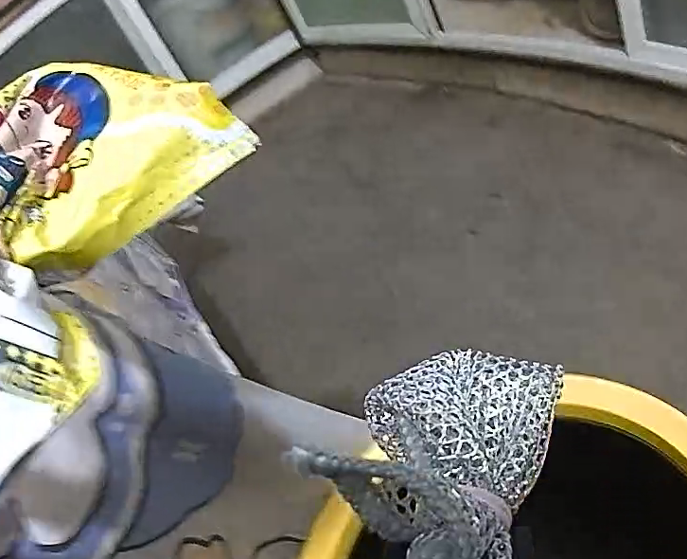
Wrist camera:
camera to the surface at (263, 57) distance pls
Roughly 68.3 in.
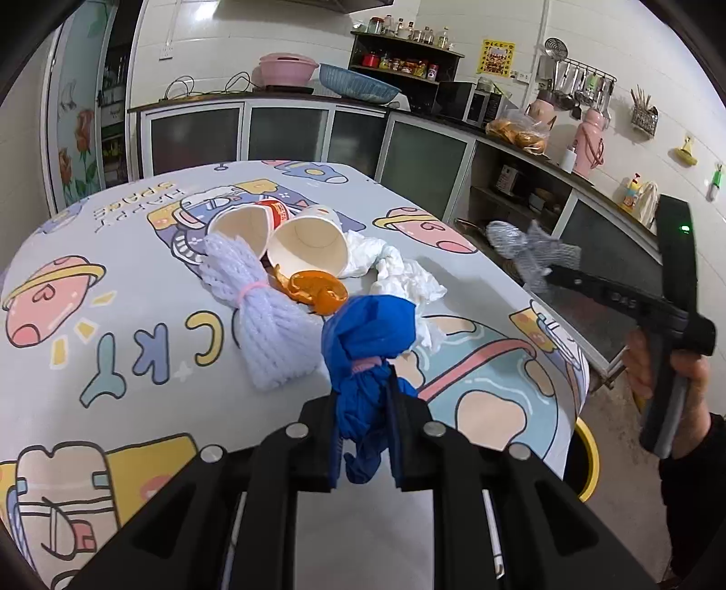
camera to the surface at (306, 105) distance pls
Roughly 44.2 in.
